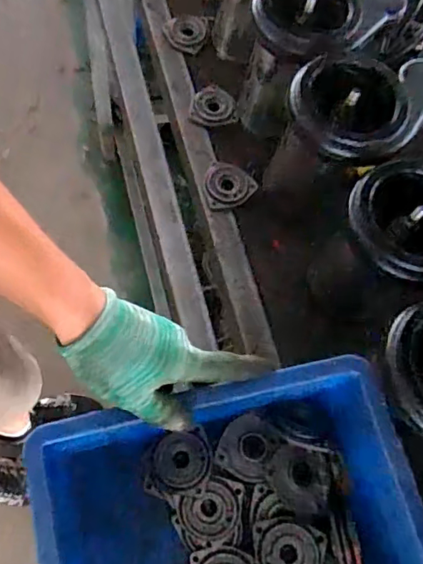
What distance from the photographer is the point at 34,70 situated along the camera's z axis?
71.20 inches

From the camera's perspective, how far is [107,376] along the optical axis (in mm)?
374

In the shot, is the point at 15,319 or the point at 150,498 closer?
the point at 150,498

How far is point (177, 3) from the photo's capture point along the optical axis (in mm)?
813

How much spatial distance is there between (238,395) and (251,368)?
26 mm

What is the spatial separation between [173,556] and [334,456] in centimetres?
18.2

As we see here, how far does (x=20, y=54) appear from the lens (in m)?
1.841

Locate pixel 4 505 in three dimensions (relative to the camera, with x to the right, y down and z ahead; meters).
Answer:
(-0.480, 0.513, 1.176)

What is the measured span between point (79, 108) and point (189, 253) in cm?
124.7

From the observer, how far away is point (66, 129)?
1.576 metres

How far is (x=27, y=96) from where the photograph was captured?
1813mm

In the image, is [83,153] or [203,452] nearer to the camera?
[203,452]

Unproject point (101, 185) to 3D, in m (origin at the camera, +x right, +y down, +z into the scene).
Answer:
(-0.346, -0.302, 1.564)

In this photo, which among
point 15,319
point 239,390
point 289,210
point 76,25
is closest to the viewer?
point 239,390

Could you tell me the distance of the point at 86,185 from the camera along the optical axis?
159.1 cm

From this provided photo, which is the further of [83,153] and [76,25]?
[76,25]

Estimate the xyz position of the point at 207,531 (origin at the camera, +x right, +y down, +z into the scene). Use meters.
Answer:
(-0.006, 0.238, 0.510)

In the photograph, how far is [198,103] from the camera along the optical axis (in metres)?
0.695

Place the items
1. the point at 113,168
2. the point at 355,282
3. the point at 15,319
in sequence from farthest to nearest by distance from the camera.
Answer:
the point at 113,168 > the point at 15,319 > the point at 355,282

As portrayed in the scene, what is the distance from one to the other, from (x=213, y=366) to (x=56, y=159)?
4.480 ft

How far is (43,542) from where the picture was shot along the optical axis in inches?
15.05

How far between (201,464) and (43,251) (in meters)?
0.276
